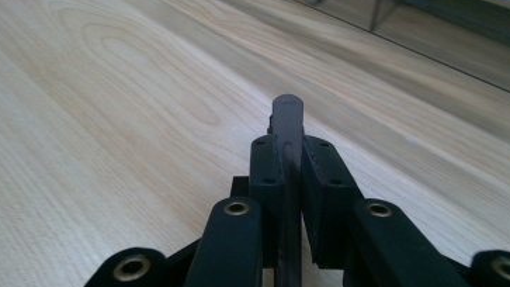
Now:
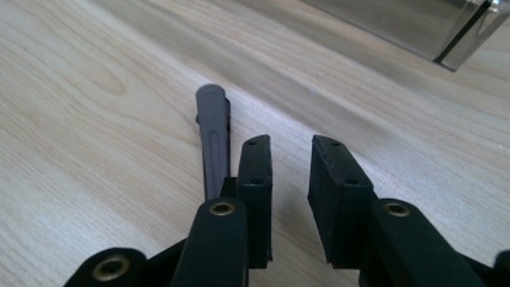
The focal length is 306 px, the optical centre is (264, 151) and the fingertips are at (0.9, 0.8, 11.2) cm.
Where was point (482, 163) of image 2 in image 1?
out of view
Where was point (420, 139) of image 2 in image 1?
out of view
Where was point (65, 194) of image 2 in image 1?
[152, 215]
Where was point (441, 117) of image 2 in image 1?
out of view
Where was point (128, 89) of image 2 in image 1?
[222, 122]
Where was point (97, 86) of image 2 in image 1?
[194, 117]
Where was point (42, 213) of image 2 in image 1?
[128, 230]
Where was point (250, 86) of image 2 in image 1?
[344, 129]
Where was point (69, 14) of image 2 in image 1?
[174, 54]
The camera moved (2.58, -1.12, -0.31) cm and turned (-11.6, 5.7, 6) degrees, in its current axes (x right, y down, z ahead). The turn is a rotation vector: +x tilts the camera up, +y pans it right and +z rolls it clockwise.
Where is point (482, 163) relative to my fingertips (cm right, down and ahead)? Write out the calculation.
In image 1: out of view, so can't triangulate
Estimated depth ~ 12.4 cm
Right of the camera ~ 9.0 cm
Down from the camera ~ 0.5 cm
Offset = (right, down, depth) - fingertips = (9.0, 0.5, 12.4) - (0.9, 0.8, 11.2) = (8.1, -0.3, 1.2) cm
Between the fingers? no
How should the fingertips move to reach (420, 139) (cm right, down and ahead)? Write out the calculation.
In image 1: out of view, so can't triangulate
Estimated depth ~ 12.8 cm
Right of the camera = (x - centre x) * depth / focal length = (420 - 264) * 12.8 / 306 = 6.5 cm
Down from the camera = (y - centre y) * depth / focal length = (139 - 151) * 12.8 / 306 = -0.5 cm
Offset = (right, down, depth) - fingertips = (6.5, -0.5, 12.8) - (0.9, 0.8, 11.2) = (5.6, -1.3, 1.6) cm
Between the fingers? no
